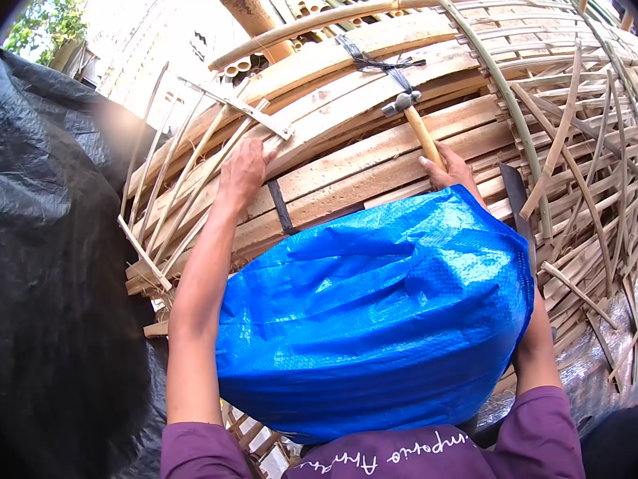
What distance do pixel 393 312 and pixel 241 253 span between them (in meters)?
0.376

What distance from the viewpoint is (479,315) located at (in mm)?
186

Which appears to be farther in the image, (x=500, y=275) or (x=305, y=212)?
(x=305, y=212)

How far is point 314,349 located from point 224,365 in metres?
0.177

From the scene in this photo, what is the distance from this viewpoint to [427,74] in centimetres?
34.9

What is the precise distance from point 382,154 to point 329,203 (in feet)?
0.432

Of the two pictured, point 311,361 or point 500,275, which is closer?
point 500,275

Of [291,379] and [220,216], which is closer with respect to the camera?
[291,379]

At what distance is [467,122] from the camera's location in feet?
1.135

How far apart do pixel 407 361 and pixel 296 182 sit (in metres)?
0.361

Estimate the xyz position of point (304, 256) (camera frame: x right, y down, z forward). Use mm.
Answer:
(-20, 23, 335)

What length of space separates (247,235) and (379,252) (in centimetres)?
31.3

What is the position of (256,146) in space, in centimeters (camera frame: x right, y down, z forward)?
(-11.2, -16.4, 40.4)

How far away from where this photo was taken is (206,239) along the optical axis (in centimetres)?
33.5

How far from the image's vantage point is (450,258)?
199 millimetres

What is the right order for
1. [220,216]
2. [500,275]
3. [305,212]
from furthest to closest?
[305,212] > [220,216] > [500,275]

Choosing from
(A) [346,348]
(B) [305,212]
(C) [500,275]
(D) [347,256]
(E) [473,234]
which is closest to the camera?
(C) [500,275]

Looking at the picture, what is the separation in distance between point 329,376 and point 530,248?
1.312 ft

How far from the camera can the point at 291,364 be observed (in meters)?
0.257

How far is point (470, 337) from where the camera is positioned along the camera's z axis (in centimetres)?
18.9

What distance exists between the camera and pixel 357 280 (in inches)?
11.15

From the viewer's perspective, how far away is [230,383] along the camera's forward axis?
0.311 meters

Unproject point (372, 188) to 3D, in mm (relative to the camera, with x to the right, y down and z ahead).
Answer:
(94, -91, 420)
